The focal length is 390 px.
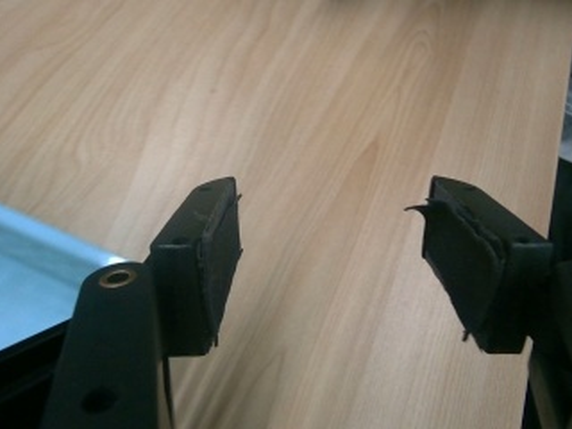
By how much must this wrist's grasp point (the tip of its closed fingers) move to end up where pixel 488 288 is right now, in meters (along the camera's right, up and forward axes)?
(0.031, -0.020, -0.031)

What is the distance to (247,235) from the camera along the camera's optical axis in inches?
8.73

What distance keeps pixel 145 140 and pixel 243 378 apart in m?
0.15

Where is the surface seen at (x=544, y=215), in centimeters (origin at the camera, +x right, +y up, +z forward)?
(16.5, -0.1, 23.7)

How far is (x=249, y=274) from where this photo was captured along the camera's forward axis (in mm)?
212

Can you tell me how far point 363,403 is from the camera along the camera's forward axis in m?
0.19

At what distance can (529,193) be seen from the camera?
0.24 metres

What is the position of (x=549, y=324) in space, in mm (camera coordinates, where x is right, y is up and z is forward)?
(49, -21, 69)

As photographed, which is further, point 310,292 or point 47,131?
point 47,131

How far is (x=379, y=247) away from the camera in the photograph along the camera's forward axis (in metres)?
0.22

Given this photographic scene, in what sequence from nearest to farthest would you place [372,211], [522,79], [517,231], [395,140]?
[517,231] → [372,211] → [395,140] → [522,79]

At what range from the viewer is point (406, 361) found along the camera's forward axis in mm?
197

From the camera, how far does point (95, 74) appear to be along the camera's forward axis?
0.26m

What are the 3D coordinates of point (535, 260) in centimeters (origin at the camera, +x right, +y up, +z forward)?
(4.8, -0.9, 7.2)

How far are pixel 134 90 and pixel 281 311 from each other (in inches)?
6.83

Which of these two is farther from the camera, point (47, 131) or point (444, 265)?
point (47, 131)

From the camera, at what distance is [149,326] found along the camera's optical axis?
61mm

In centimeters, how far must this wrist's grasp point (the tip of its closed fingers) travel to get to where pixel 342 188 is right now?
13.3

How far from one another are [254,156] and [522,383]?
19.6cm

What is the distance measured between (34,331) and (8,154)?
10.8 centimetres

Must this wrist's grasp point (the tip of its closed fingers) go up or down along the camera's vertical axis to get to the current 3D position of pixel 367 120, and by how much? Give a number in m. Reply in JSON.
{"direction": "up", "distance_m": 0.059}

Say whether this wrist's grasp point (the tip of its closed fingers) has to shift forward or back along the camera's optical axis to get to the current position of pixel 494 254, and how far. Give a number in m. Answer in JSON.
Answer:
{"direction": "back", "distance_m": 0.032}

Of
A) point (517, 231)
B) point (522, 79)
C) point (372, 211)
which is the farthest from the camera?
point (522, 79)

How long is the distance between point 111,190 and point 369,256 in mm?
153

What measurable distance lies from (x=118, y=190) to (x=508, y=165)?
0.25 meters

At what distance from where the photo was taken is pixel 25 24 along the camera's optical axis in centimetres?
27.8
